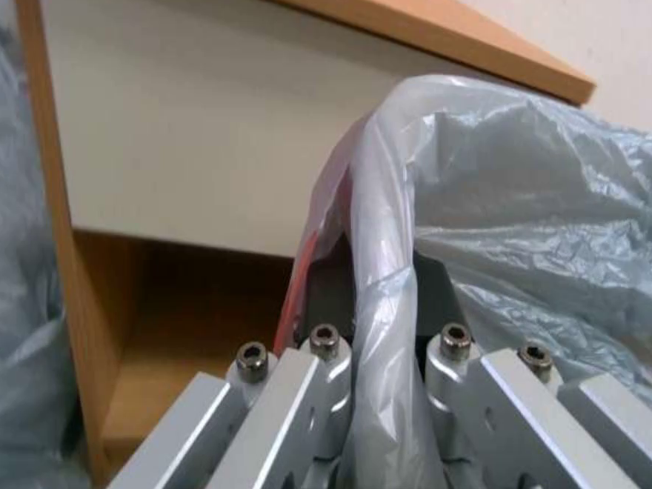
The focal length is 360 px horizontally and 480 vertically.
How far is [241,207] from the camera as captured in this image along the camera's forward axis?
0.913 feet

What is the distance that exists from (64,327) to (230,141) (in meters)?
0.238

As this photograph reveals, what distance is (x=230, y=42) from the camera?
22.0 centimetres

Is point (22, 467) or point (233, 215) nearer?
point (233, 215)

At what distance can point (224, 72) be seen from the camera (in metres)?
0.228

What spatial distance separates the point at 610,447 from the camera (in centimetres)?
6.8

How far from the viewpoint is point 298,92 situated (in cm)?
24.1

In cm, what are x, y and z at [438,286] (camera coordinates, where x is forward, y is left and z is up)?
(11.1, -3.5, -1.0)

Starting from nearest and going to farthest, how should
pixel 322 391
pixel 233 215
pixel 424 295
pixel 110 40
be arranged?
pixel 322 391
pixel 424 295
pixel 110 40
pixel 233 215

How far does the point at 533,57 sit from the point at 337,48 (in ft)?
0.446

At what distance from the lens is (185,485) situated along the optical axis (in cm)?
7.1

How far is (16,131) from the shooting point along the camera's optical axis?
360mm

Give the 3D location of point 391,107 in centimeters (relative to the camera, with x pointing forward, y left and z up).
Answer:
(12.1, -2.2, 3.5)

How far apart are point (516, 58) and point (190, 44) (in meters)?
0.207

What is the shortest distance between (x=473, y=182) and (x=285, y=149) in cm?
15.1

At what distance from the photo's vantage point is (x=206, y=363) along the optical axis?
0.477 metres

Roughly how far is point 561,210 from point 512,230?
0.021m

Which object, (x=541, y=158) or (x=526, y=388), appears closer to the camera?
(x=526, y=388)

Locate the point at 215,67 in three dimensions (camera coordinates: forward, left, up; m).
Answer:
(0.226, 0.068, 0.083)

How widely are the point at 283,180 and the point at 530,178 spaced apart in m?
0.173

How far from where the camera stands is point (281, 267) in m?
0.646

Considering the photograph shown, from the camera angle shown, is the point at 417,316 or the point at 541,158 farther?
the point at 541,158

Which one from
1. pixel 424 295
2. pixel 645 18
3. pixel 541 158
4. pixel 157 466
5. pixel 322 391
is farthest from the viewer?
pixel 645 18
